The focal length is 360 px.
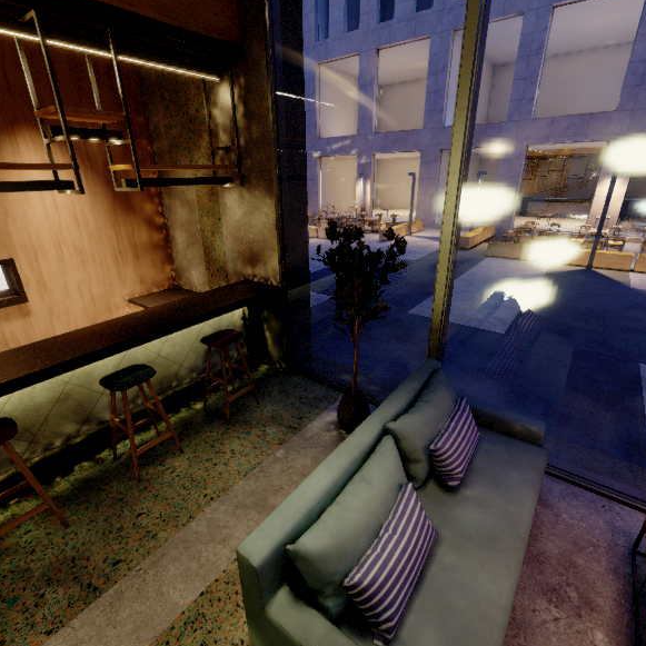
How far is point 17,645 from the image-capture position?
79.9 inches

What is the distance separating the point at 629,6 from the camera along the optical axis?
14.7 metres

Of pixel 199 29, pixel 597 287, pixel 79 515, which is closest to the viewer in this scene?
pixel 79 515

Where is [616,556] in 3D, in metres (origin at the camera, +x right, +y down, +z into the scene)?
(2.04, 1.62, 2.49)

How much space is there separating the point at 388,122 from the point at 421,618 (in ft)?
102

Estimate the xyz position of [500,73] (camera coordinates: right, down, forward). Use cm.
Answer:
(1112, -1557, 2249)

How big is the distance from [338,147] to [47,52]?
21516mm

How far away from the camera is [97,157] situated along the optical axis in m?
4.63

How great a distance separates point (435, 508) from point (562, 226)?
2057 centimetres

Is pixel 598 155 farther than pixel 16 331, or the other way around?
pixel 598 155

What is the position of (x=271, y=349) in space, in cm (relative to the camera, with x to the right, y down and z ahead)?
(-71, 37, 495)

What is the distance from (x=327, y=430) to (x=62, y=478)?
2.47m

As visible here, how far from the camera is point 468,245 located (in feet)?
47.0

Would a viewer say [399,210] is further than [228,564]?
Yes

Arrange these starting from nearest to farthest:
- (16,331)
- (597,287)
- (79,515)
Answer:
(79,515), (16,331), (597,287)

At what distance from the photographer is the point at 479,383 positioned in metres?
5.30

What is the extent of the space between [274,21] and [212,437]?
4.18 meters

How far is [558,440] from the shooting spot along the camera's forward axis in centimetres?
357

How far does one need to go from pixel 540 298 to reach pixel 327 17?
21.9 metres

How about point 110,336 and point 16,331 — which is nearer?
point 110,336

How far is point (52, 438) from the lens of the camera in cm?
320

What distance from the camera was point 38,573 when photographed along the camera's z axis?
7.89 feet

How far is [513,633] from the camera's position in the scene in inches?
82.0
